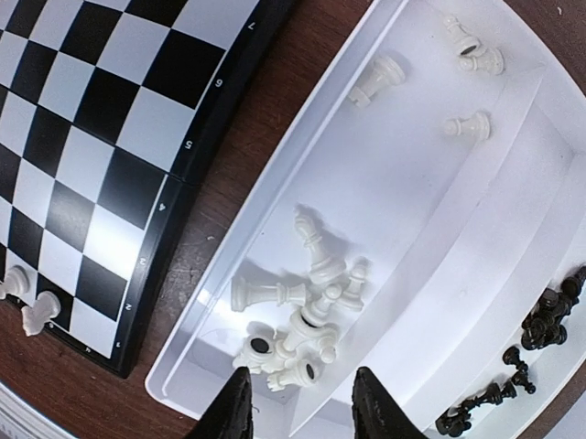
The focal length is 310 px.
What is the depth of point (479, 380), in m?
0.19
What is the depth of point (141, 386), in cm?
18.4
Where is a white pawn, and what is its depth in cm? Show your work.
Pixel: (247, 294)
Opposite edges: (232, 294), (307, 294)
Apparent size = 307 - 232 = 75 px
Physical size ≈ 3.9 cm
Depth = focal length × physical size / apparent size = 310 × 3.9 / 75 = 16.1 cm
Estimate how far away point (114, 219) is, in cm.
14.1
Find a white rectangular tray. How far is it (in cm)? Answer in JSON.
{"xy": [469, 240], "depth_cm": 16.5}
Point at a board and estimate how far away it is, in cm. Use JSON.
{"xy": [121, 91], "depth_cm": 12.7}
